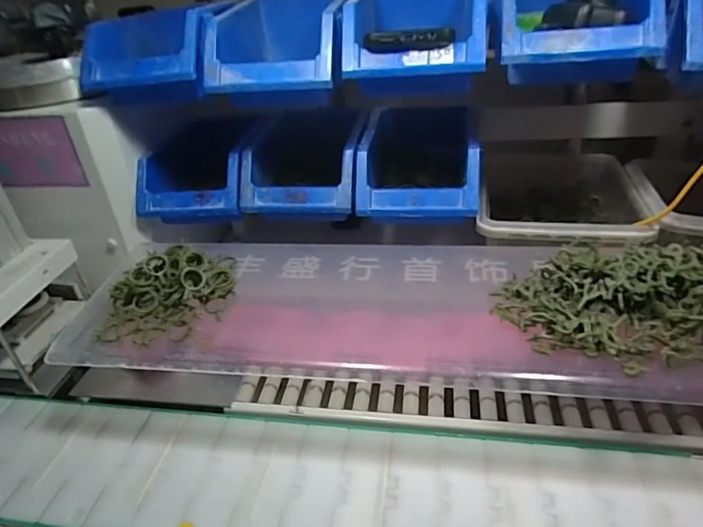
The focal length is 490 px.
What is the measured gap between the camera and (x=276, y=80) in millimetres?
444

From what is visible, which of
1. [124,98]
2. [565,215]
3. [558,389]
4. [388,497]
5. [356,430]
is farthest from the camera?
[565,215]

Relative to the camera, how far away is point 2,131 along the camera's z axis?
0.519 meters

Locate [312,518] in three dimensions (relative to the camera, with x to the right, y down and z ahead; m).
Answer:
(-0.029, 0.189, 0.365)

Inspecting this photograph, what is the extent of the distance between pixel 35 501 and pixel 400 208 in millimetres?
404

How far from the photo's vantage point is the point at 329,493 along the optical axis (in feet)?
1.250

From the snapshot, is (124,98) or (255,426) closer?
(255,426)

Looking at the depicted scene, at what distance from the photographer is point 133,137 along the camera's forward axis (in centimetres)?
54.4

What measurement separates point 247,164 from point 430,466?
34.7cm

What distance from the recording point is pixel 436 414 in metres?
0.451

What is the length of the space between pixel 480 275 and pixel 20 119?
0.486 meters

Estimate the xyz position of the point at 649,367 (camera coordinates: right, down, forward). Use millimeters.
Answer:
(204, 71, 340)

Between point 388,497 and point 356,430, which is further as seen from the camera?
point 356,430

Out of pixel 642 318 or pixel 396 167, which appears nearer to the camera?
pixel 642 318

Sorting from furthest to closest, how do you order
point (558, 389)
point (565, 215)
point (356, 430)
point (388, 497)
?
1. point (565, 215)
2. point (356, 430)
3. point (388, 497)
4. point (558, 389)

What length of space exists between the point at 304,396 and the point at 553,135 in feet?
1.397

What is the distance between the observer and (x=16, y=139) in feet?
1.700

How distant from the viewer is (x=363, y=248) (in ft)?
1.616

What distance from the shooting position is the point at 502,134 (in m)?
0.610

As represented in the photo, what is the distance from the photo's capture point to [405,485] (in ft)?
1.249

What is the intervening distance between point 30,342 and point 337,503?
0.387 metres

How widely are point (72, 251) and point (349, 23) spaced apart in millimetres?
385

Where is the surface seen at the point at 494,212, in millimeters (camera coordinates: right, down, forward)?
(180, -64, 621)
